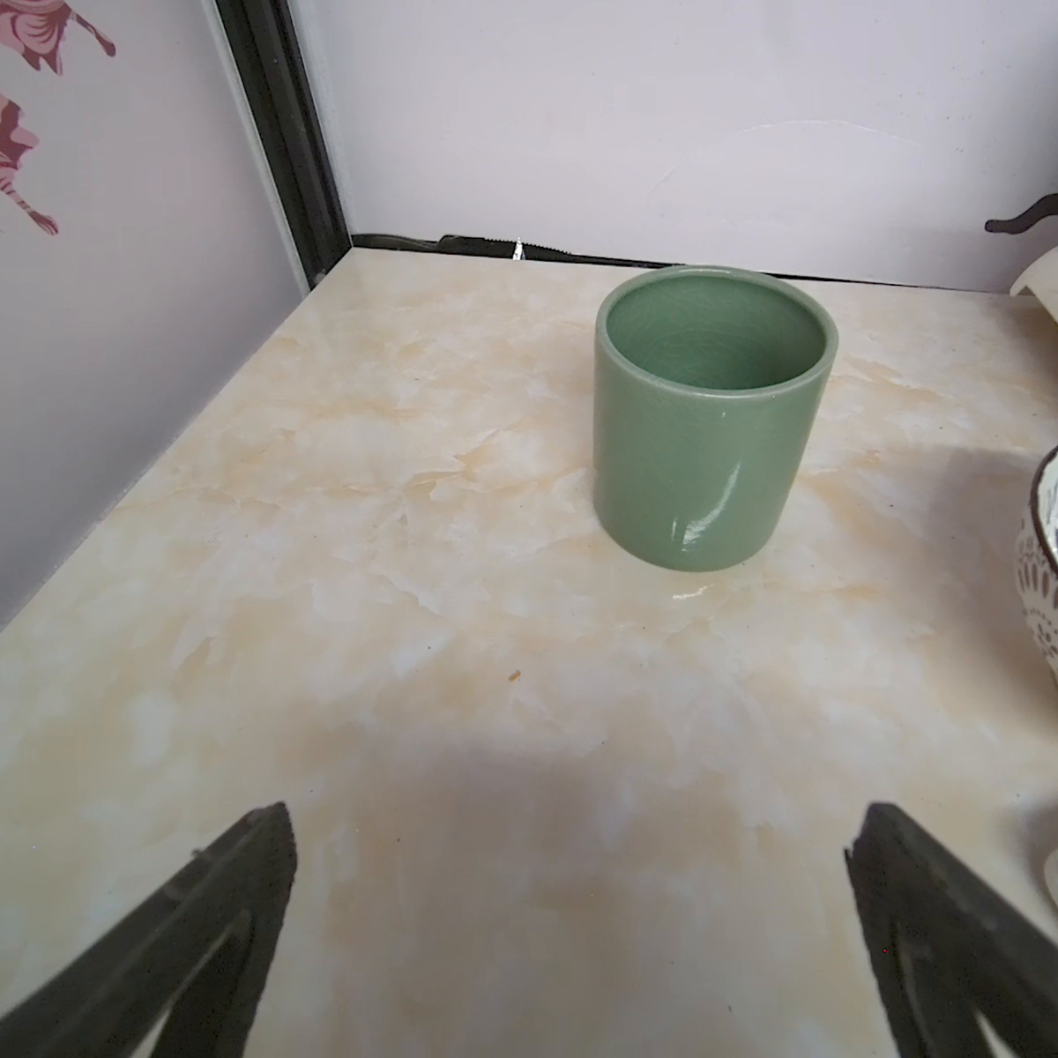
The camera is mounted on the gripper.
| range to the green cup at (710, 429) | 7.1 inches |
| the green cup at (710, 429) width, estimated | 2.9 inches |
